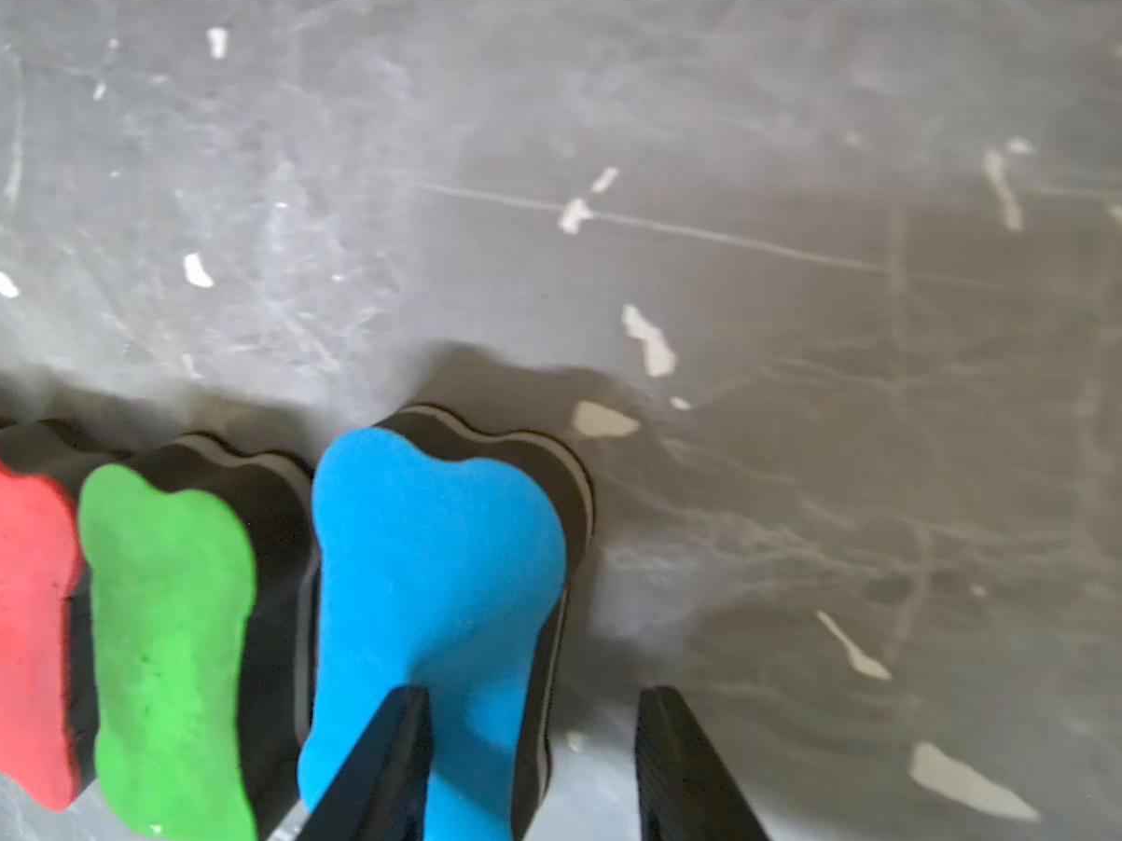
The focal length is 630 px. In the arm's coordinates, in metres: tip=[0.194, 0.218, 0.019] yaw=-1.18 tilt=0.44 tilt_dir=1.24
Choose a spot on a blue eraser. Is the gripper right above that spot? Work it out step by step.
Blue eraser: pixel (432, 554)
Spot straight below the gripper: (526, 721)
Gap right in the picture ≈ -0.013 m
Gap up in the picture ≈ 0.026 m
Picture right, in the arm's axes = (cos(yaw), sin(yaw)) = (cos(-1.18), sin(-1.18)) = (0.381, -0.925)
Picture up, in the arm's axes = (-sin(yaw), cos(yaw)) = (0.925, 0.381)
Move = gap right × picture right + gap up × picture up = -0.013 × (0.381, -0.925) + 0.026 × (0.925, 0.381) = (0.019, 0.022) m
Target = tip + move = (0.194, 0.218) + (0.019, 0.022) = (0.213, 0.240) m
Length of the move = √(0.019² + 0.022²) = 0.029 m
Lined up (within 0.02 m)? 0.029 ≥ 0.02, so no
